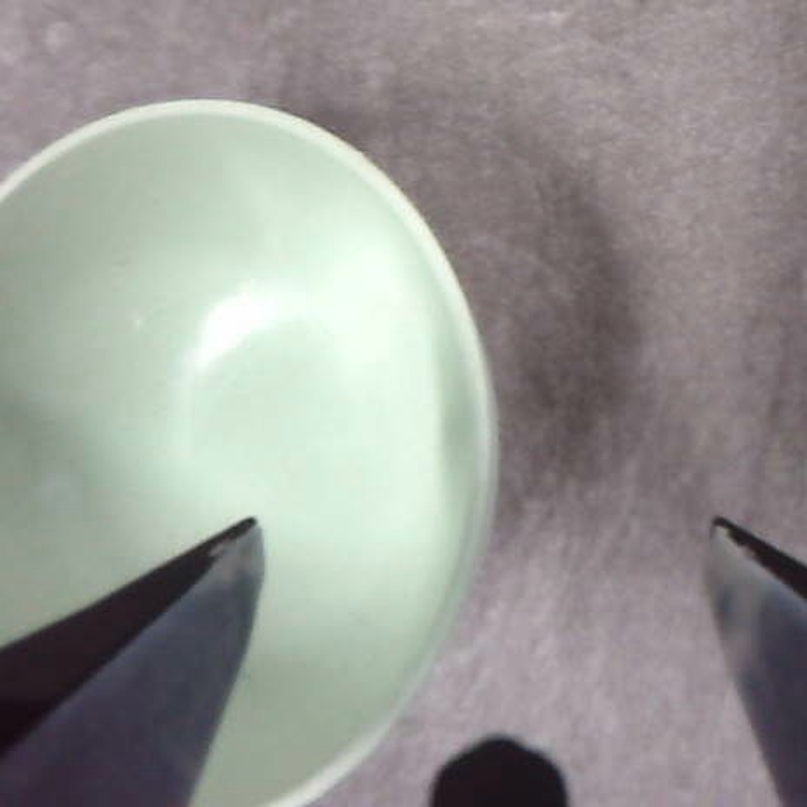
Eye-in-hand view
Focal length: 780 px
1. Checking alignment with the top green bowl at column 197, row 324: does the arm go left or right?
Left, that's it.
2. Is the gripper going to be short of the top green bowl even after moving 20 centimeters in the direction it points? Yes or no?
No.
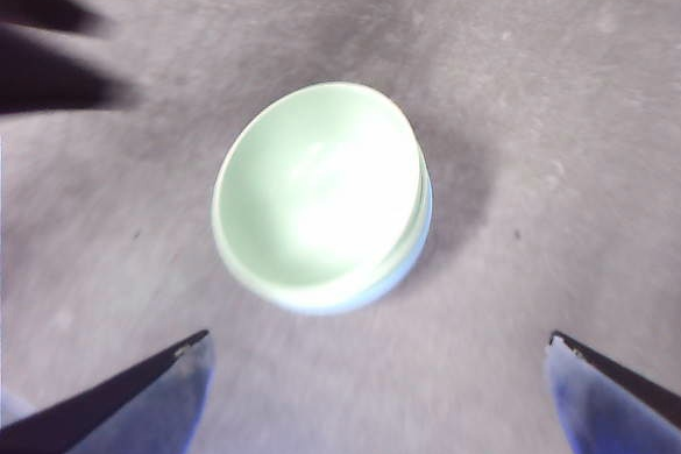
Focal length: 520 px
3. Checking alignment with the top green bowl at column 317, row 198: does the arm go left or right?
Left, that's it.
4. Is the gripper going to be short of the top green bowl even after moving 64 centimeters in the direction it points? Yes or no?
No.
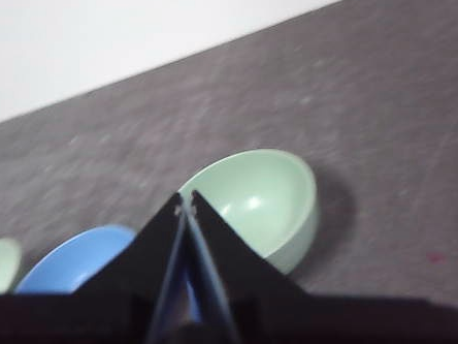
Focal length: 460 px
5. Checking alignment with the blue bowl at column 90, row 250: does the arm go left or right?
Left, that's it.
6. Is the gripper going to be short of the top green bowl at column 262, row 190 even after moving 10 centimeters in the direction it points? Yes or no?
Yes.
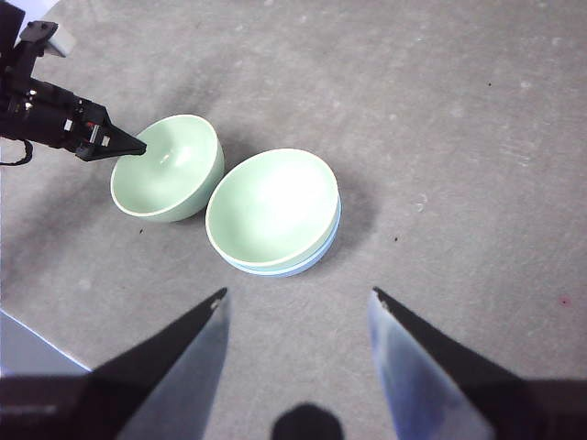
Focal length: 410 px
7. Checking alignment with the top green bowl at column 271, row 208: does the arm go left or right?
Left, that's it.
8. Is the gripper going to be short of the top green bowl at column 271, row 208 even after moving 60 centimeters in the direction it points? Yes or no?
No.
